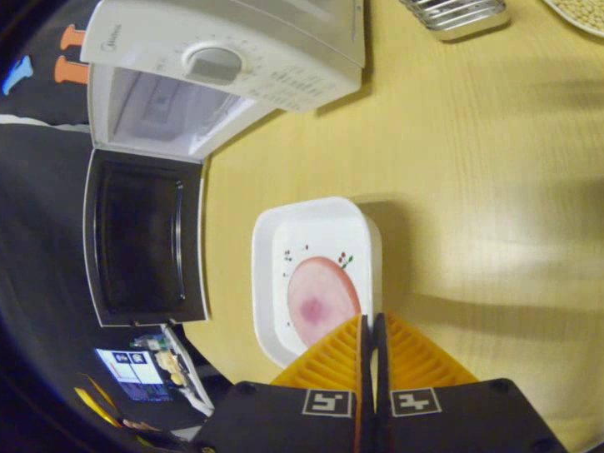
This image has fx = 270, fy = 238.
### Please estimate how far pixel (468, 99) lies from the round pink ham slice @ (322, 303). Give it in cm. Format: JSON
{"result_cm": 19}

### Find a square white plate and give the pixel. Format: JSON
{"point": [316, 236]}

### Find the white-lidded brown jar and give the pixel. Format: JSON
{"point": null}

